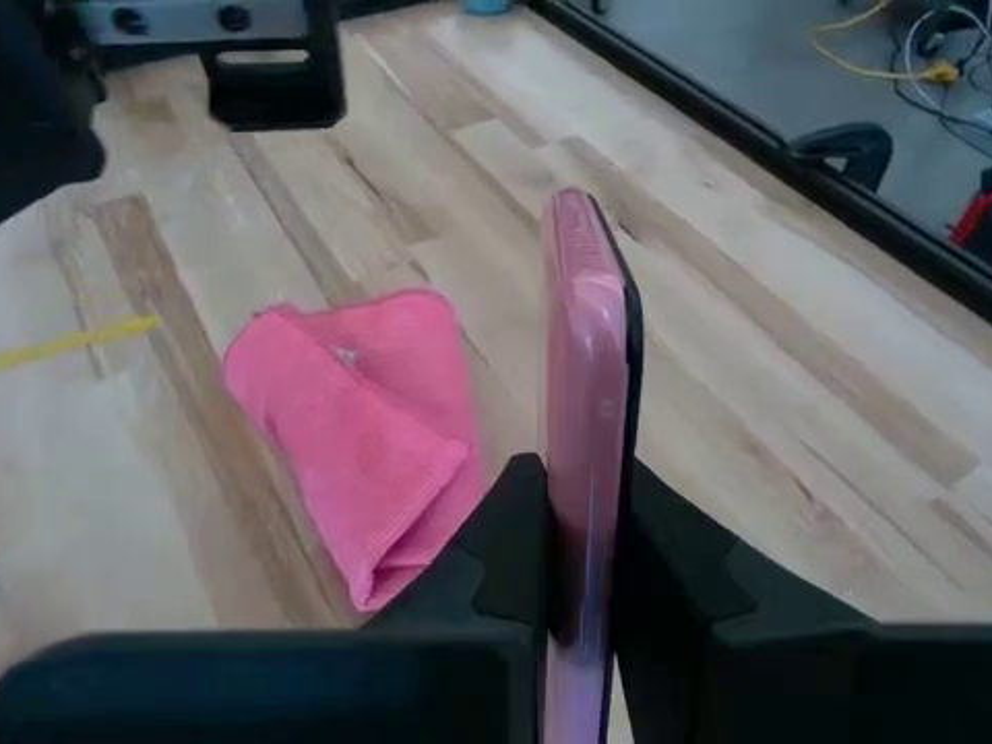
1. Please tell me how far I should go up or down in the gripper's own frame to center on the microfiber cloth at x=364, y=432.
0.073 m down
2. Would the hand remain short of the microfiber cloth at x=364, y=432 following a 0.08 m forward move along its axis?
Yes
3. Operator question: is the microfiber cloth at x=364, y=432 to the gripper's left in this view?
Yes
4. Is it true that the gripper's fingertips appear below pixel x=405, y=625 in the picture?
No
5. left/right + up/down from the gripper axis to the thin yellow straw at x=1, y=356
0.292 m to the left, 0.064 m down
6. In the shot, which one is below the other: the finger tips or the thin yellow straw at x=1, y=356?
The finger tips
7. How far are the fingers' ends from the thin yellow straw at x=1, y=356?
0.388 m
